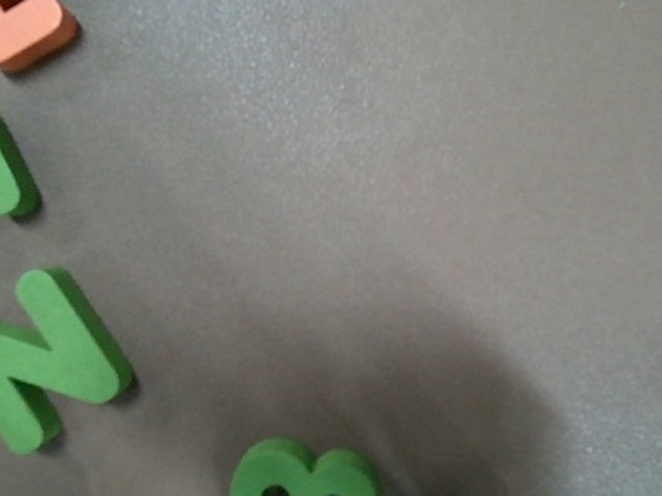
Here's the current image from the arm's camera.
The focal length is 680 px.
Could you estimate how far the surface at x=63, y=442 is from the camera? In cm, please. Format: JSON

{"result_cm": 15.0}

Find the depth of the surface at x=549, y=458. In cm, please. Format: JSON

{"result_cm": 14.4}

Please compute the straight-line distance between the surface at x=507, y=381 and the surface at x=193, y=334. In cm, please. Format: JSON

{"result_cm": 6.9}

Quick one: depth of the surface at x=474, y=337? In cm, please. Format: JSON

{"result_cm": 14.4}

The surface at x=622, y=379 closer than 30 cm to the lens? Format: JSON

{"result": true}

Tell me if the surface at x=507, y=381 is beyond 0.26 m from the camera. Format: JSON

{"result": false}

